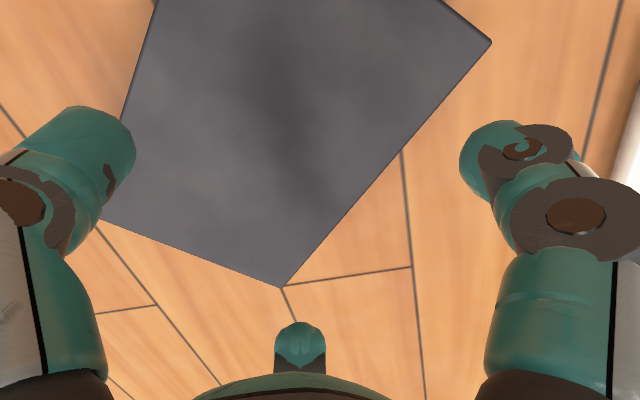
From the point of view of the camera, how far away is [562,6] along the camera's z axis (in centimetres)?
19.4

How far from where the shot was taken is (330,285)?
330mm

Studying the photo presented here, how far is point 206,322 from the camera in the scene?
36.4cm

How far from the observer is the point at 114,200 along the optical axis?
0.635ft

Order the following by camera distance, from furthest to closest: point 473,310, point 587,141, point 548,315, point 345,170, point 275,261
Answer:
point 473,310 > point 587,141 > point 275,261 > point 345,170 > point 548,315

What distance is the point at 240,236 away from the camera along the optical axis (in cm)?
20.9

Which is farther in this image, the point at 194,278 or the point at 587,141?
the point at 194,278

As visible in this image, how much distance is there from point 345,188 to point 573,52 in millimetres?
154

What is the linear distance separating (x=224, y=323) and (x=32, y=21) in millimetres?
282

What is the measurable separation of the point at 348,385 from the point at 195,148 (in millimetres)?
158

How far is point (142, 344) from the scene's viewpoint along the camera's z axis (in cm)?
38.7

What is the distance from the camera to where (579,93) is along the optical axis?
22.3cm

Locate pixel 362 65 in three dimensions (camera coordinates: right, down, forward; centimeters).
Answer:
(1.8, -5.6, 15.1)

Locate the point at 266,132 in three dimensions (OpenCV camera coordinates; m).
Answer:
(-0.025, -0.031, 0.170)

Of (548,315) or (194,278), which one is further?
(194,278)

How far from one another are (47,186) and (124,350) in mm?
394

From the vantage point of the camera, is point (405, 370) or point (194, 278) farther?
point (405, 370)

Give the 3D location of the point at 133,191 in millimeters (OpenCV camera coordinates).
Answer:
(-97, -4, 190)

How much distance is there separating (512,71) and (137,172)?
0.707 ft

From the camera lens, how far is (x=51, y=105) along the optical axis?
227 mm

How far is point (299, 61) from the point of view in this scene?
150 millimetres

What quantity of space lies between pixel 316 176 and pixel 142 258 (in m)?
0.20

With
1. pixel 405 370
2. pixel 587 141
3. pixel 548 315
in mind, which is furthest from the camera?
pixel 405 370
